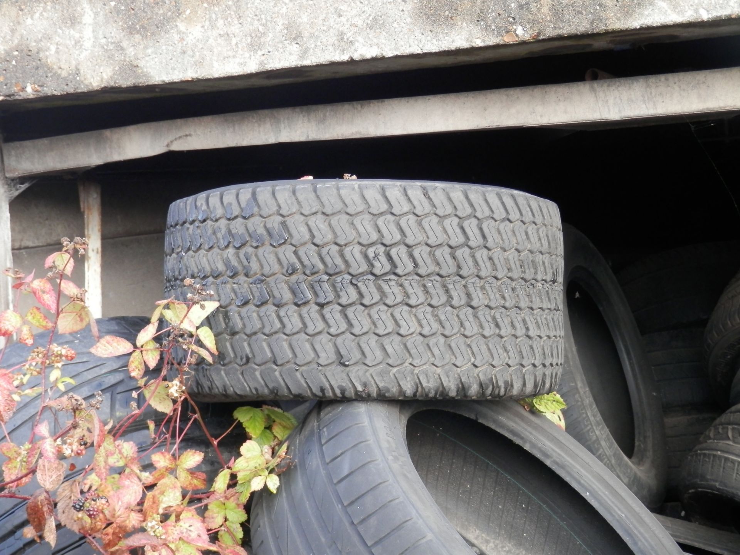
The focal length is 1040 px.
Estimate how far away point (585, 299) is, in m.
2.055
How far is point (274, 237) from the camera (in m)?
1.286
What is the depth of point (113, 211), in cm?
210.8
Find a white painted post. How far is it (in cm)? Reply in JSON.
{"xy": [92, 243], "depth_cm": 197.5}
